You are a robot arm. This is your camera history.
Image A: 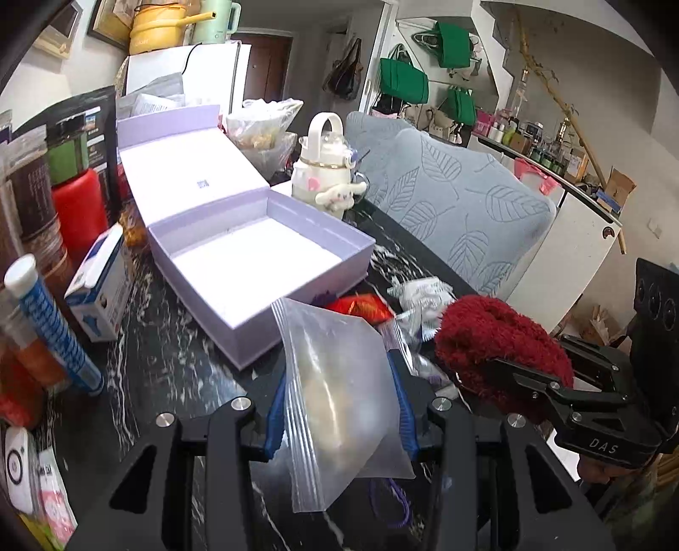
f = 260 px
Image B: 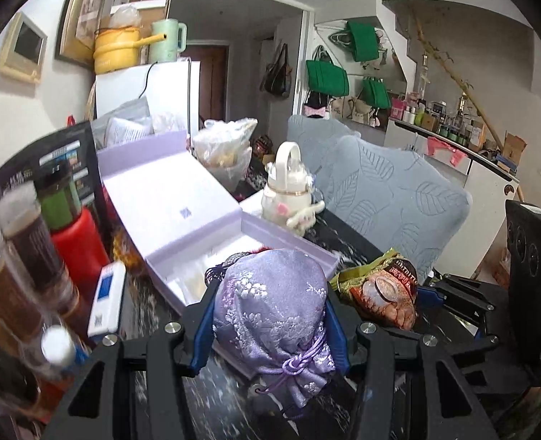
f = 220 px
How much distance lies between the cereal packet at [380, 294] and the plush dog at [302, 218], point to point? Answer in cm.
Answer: About 28.3 cm
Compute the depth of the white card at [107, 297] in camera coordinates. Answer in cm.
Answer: About 20.4 cm
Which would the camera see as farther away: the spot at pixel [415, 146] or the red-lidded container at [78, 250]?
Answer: The spot at pixel [415, 146]
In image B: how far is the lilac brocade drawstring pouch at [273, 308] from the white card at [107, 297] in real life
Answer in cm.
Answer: About 24.1 cm
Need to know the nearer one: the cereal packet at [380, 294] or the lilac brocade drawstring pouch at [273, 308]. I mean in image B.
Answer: The lilac brocade drawstring pouch
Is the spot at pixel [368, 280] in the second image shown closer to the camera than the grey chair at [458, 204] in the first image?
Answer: Yes
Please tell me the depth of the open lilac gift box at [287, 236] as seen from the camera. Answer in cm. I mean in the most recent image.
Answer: About 39.7 cm
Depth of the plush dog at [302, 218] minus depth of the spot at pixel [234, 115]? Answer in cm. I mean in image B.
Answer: About -302.7 cm
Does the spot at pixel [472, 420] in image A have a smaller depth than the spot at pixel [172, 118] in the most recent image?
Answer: Yes
